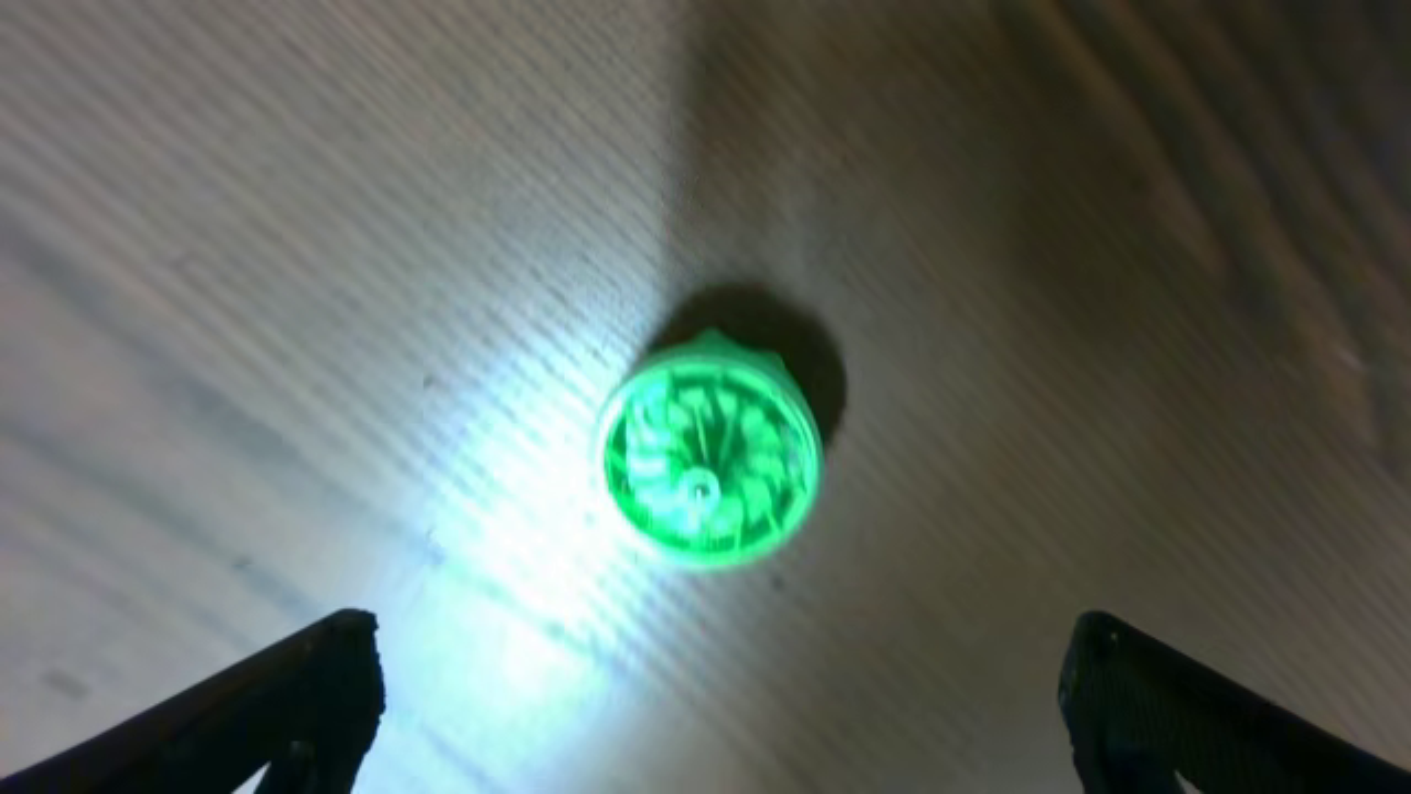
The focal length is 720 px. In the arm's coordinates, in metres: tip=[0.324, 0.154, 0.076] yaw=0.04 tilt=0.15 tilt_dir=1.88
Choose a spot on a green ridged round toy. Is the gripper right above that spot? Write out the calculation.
Green ridged round toy: at (708, 428)
Spot straight below the gripper: (718, 459)
Gap right in the picture ≈ -0.002 m
Gap up in the picture ≈ 0.007 m
Picture right, in the arm's axes = (cos(yaw), sin(yaw)) = (cos(0.04), sin(0.04)) = (0.999, 0.040)
Picture up, in the arm's axes = (-sin(yaw), cos(yaw)) = (-0.040, 0.999)
Move = gap right × picture right + gap up × picture up = -0.002 × (0.999, 0.040) + 0.007 × (-0.040, 0.999) = (-0.002, 0.007) m
New position = tip + move = (0.324, 0.154) + (-0.002, 0.007) = (0.322, 0.161) m
Length of the move = √((-0.002)² + 0.007²) = 0.007 m
Lined up (within 0.02 m)? 0.007 < 0.02, so yes
